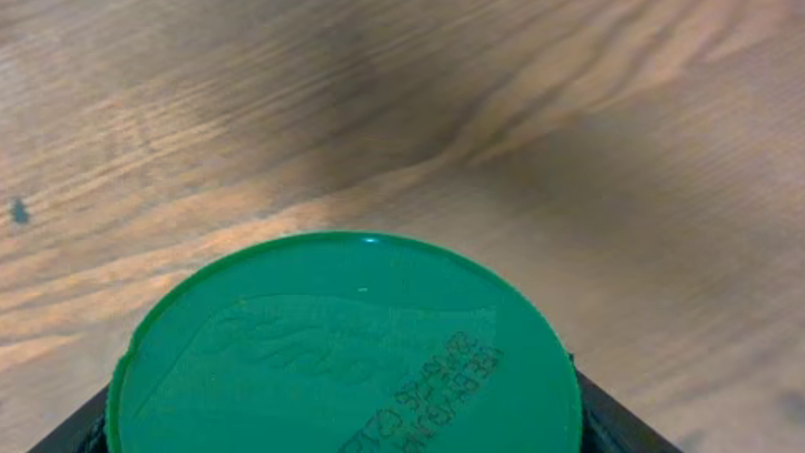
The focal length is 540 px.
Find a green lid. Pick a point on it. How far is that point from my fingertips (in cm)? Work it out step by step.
Where the fingertips would meet: pixel (330, 416), depth ≈ 9.5 cm
Green lid: pixel (345, 383), depth ≈ 7.1 cm
Forward = object depth − fingertip depth = 7.1 − 9.5 = -2.4 cm
Right of the fingertips ≈ 0.2 cm
Down from the fingertips ≈ -1.3 cm
Straight-line distance = √(forward² + right² + down²) = √((-2.4)² + 0.2² + (-1.3)²) = 2.7 cm
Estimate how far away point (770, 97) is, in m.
0.312
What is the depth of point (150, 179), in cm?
31.9
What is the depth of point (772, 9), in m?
0.320
